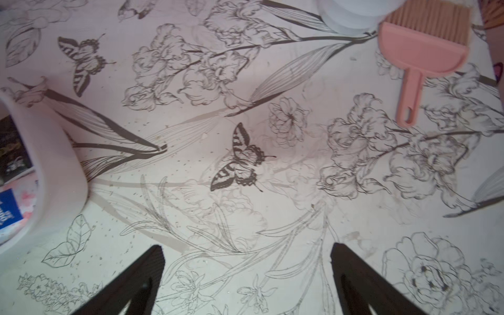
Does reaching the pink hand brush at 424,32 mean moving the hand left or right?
right
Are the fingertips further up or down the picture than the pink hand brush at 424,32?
down
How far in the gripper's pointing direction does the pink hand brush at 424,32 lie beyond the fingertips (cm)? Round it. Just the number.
24
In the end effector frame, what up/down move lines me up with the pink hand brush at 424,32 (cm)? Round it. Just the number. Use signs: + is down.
-12
